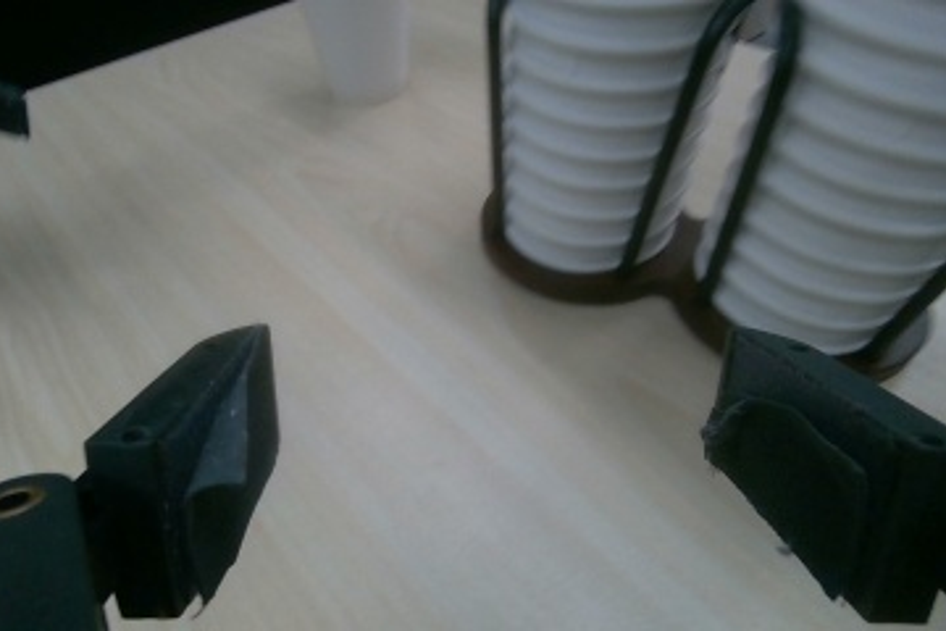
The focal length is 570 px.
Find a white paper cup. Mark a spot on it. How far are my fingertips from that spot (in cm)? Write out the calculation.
Where the fingertips would meet: pixel (485, 348), depth: about 11.2 cm
White paper cup: pixel (358, 27), depth: about 38.0 cm
Forward = object depth - fingertip depth = 38.0 - 11.2 = 26.8 cm
Right of the fingertips: about -6.3 cm
Down from the fingertips: about -19.9 cm
Straight-line distance = sqrt(forward^2 + right^2 + down^2) = sqrt(26.8^2 + (-6.3)^2 + (-19.9)^2) = 34.0 cm
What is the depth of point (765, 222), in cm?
21.0
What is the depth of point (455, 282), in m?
0.29
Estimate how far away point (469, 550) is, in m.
0.20
